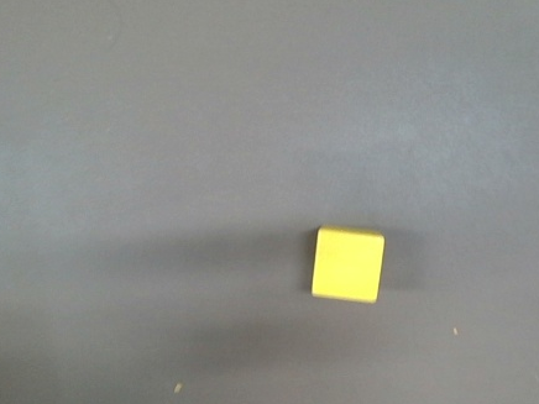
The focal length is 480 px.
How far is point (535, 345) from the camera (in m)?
0.41
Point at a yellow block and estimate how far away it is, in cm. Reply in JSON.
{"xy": [348, 262], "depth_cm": 36.0}
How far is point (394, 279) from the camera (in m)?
0.41
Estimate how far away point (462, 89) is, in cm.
38.2
